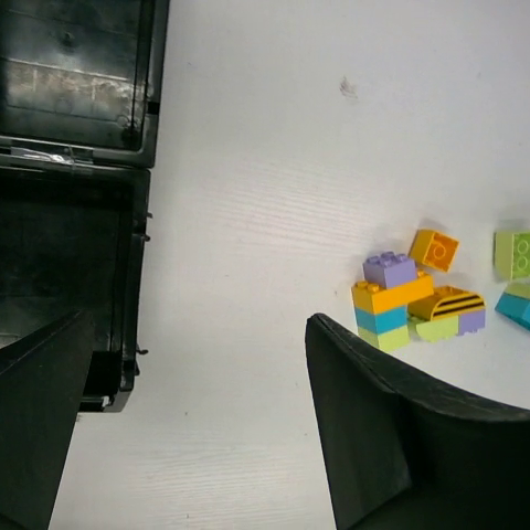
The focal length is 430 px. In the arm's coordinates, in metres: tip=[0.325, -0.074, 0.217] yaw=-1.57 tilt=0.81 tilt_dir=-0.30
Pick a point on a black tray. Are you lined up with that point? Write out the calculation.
Black tray: at (43, 74)
Going straight down, the gripper lands at: (143, 275)
Gap right in the image ≈ -0.058 m
Gap up in the image ≈ 0.135 m
Image right, in the arm's axes = (cos(yaw), sin(yaw)) = (cos(-1.57), sin(-1.57)) = (0.001, -1.000)
Image up, in the arm's axes = (-sin(yaw), cos(yaw)) = (1.000, 0.001)
Move = gap right × image right + gap up × image up = -0.058 × (0.001, -1.000) + 0.135 × (1.000, 0.001) = (0.135, 0.058) m
New position = tip + move = (0.325, -0.074) + (0.135, 0.058) = (0.460, -0.016) m
Distance to move = √(0.135² + 0.058²) = 0.147 m
Lined up (within 0.02 m)? 0.147 ≥ 0.02, so no
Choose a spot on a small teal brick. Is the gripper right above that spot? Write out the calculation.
Small teal brick: at (394, 319)
Going straight down, the gripper lands at: (143, 275)
Gap right in the image ≈ 0.225 m
Gap up in the image ≈ -0.052 m
Image right, in the arm's axes = (cos(yaw), sin(yaw)) = (cos(-1.57), sin(-1.57)) = (0.001, -1.000)
Image up, in the arm's axes = (-sin(yaw), cos(yaw)) = (1.000, 0.001)
Move = gap right × image right + gap up × image up = 0.225 × (0.001, -1.000) + (-0.052) × (1.000, 0.001) = (-0.052, -0.225) m
New position = tip + move = (0.325, -0.074) + (-0.052, -0.225) = (0.273, -0.299) m
Distance to move = √((-0.052)² + (-0.225)²) = 0.231 m
Lined up (within 0.02 m)? 0.231 ≥ 0.02, so no
